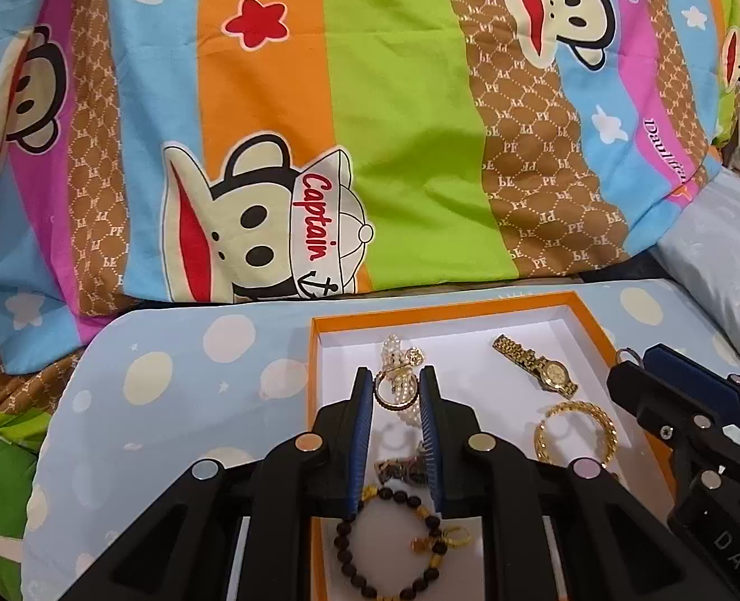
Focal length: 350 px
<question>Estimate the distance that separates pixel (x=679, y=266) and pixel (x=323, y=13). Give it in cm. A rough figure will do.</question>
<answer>47 centimetres.</answer>
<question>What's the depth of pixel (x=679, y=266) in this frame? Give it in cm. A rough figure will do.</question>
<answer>27 centimetres.</answer>
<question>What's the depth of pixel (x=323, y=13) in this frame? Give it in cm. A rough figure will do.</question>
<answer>26 centimetres.</answer>
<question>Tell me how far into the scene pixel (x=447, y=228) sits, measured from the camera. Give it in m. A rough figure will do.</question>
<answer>0.34 metres.</answer>
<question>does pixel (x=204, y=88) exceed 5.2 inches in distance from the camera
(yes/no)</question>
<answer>Yes.</answer>
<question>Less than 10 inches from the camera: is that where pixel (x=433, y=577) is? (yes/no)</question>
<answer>Yes.</answer>
